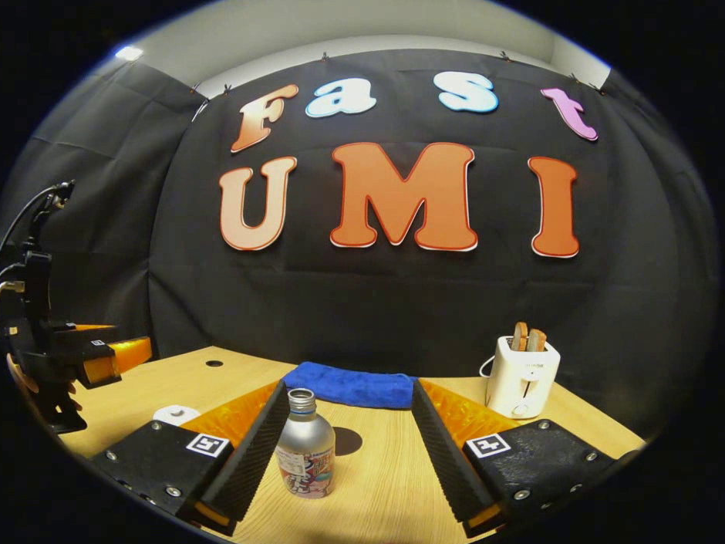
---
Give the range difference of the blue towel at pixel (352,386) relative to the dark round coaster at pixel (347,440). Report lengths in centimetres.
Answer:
That's about 17.2 cm.
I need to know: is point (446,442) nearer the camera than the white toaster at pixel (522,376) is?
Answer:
yes
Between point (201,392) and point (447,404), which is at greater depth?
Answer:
Looks like point (201,392).
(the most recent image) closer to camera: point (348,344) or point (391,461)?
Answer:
Point (391,461) is closer to the camera.
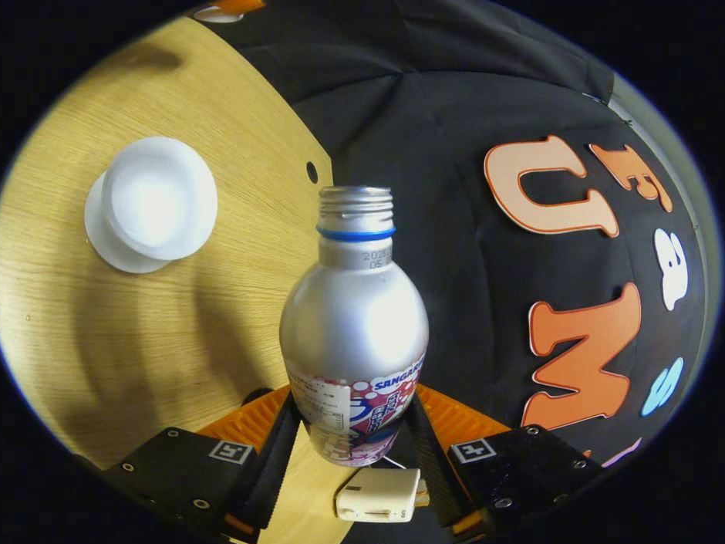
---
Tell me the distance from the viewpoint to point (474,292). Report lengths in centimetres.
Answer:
Close to 42.8 cm.
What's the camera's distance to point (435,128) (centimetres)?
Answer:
About 48.3 cm.
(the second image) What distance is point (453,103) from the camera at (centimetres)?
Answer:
About 45.3 cm from the camera.
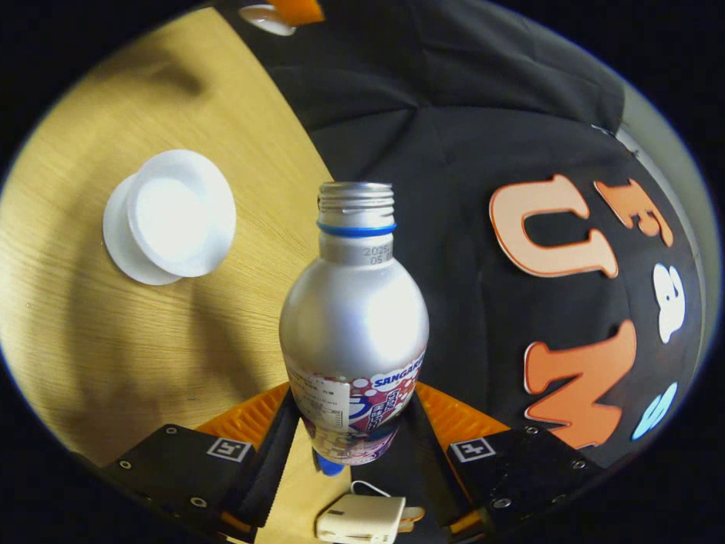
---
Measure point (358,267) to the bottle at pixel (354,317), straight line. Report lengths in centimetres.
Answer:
I'd say 1.9 cm.
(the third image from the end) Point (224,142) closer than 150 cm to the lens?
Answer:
yes
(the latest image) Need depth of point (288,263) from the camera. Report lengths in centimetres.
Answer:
28.1 cm or so.
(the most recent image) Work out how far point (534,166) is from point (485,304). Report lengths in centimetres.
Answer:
Estimated: 36.2 cm.
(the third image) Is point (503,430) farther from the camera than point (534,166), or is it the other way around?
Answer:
I'd go with point (534,166).
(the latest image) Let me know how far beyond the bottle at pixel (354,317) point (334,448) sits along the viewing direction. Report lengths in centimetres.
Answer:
Roughly 2.7 cm farther from the camera.
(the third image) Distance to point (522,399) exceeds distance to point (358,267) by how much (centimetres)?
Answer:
It's 24.4 cm deeper.
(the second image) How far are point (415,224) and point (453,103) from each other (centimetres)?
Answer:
It comes to 39.6 cm.
